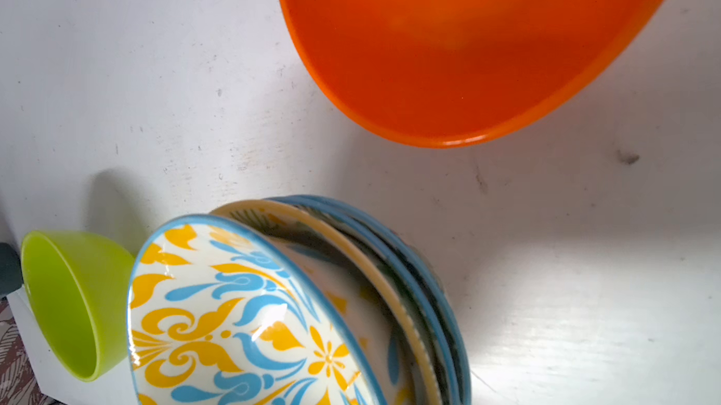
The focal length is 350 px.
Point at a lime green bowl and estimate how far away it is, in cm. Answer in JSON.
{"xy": [76, 267], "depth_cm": 23.5}
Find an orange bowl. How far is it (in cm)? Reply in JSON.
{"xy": [450, 37], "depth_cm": 12.7}
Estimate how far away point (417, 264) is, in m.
0.107
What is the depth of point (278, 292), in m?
0.150
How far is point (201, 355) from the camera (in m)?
0.145
